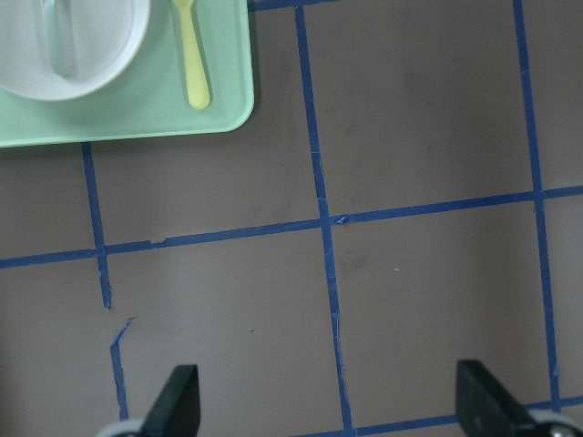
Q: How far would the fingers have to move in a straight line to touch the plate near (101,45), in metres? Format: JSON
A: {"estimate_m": 0.424}
